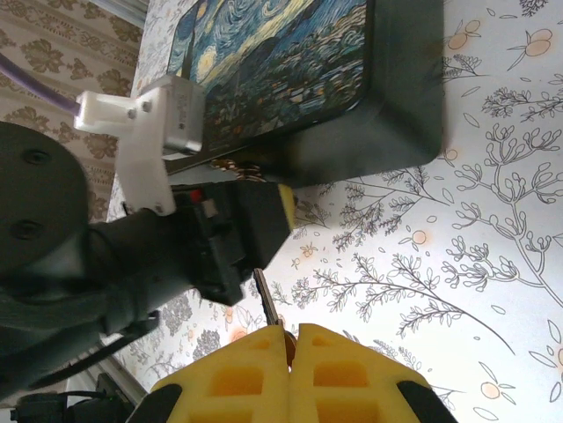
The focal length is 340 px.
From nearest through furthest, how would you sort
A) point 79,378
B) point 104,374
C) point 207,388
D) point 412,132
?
1. point 207,388
2. point 412,132
3. point 104,374
4. point 79,378

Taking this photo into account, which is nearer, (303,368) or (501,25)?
(303,368)

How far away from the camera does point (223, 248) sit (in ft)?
0.597

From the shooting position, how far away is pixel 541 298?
6.63 inches

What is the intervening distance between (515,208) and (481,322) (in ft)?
0.212

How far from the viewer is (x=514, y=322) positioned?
17.5 cm

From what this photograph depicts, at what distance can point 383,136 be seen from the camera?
0.580ft

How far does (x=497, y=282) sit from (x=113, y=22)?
2.978ft

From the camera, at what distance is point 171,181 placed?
0.290 m

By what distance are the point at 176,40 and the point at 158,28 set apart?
0.390m

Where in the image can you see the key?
(264,299)

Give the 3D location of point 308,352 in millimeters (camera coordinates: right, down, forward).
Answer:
(5, 31, 75)

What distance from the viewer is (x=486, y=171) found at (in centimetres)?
19.6

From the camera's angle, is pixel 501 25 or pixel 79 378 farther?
pixel 79 378

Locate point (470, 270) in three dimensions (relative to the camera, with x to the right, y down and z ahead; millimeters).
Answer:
(106, 34, 194)

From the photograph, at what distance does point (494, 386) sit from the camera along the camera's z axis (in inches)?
6.94

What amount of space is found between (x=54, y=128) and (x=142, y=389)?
55.4cm

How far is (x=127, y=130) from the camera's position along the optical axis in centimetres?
19.8
